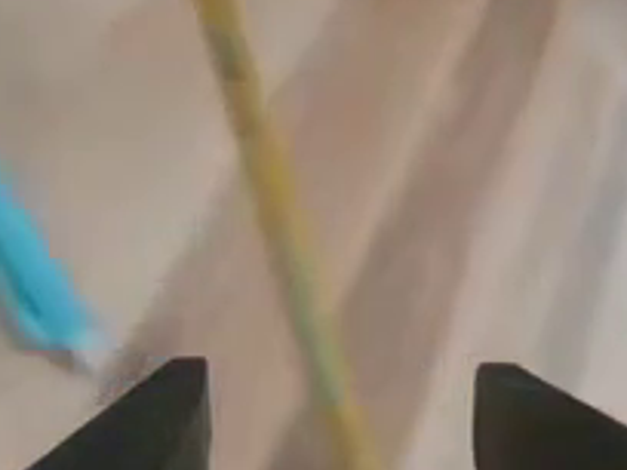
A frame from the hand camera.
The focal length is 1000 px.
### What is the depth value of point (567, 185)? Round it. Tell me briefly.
Point (567, 185) has a depth from the camera of 0.33 m.

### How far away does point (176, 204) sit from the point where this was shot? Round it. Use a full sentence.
The estimated depth of point (176, 204) from the camera is 0.23 m.

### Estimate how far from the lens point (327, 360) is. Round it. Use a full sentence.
The distance between the camera and point (327, 360) comes out to 0.24 m.

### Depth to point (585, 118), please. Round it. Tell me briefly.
In camera coordinates, point (585, 118) has a depth of 0.35 m.

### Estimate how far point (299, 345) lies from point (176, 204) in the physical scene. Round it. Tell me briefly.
Point (176, 204) and point (299, 345) sit about 0.05 m from each other.

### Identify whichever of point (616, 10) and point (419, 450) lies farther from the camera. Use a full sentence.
Of point (616, 10) and point (419, 450), the one farther from the camera is point (616, 10).

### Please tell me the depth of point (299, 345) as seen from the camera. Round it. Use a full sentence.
In this image, the depth of point (299, 345) is roughly 0.24 m.

